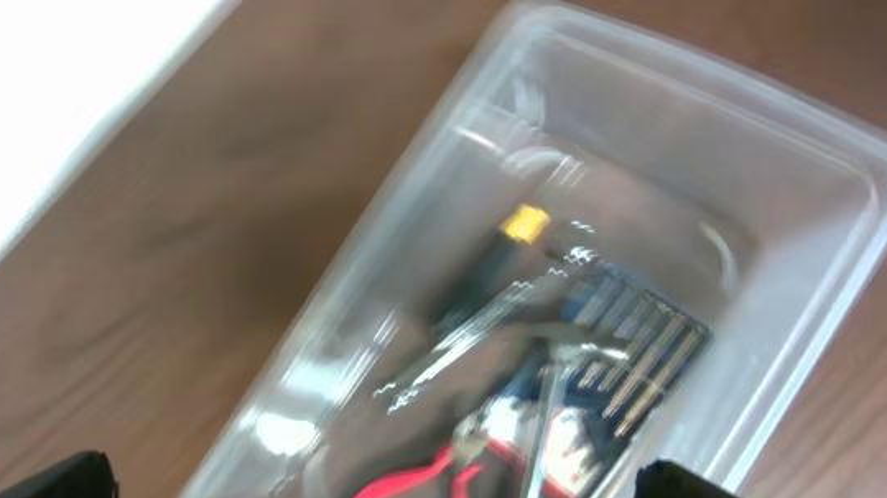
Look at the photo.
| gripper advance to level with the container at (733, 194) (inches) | 8.3 |
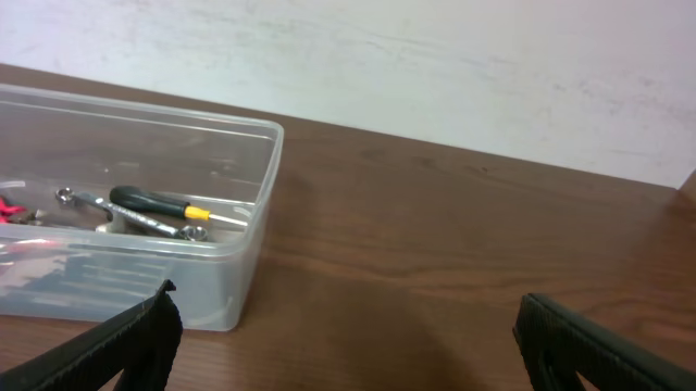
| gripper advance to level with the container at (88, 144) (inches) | 11.1 |
